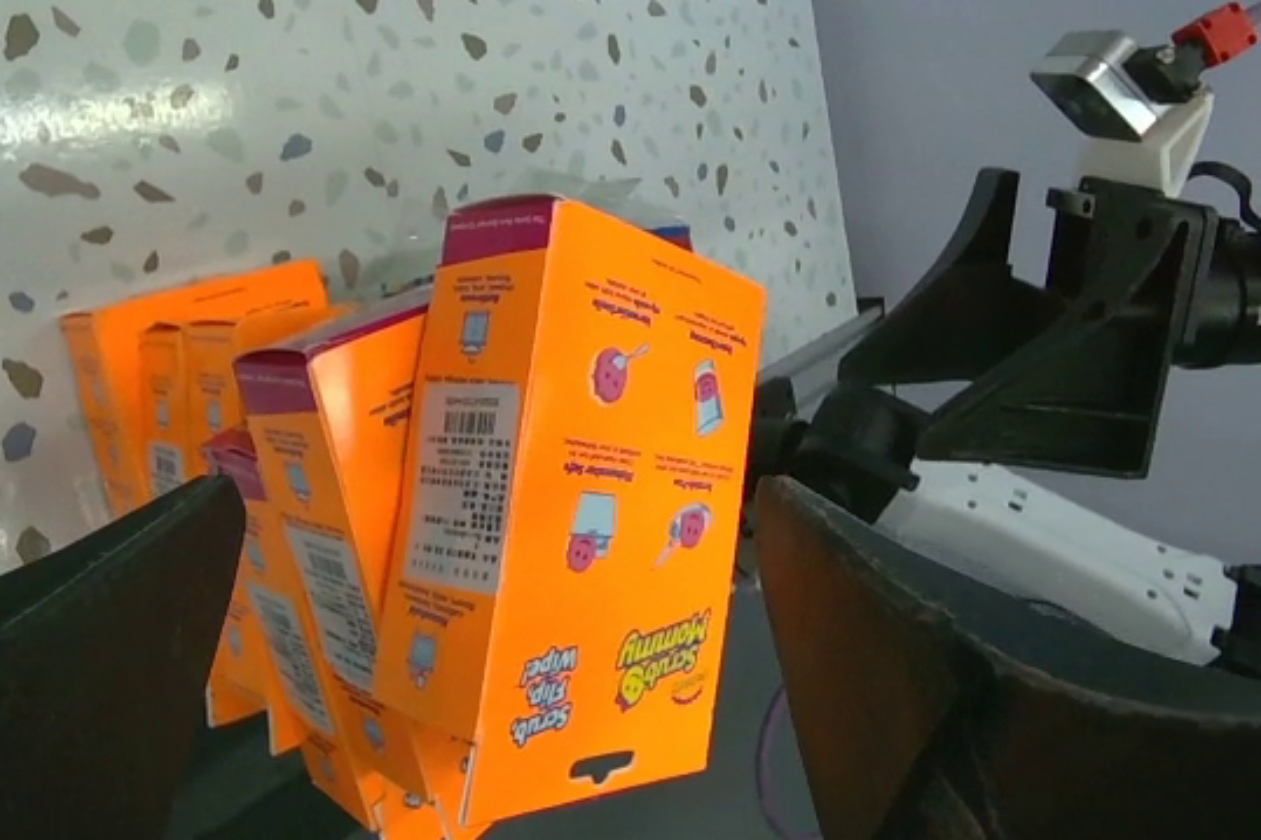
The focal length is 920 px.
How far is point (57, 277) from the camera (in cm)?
37.9
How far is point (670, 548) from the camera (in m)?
0.260
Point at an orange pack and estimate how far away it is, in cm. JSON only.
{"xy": [557, 595], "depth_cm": 22.7}
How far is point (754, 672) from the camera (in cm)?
73.1
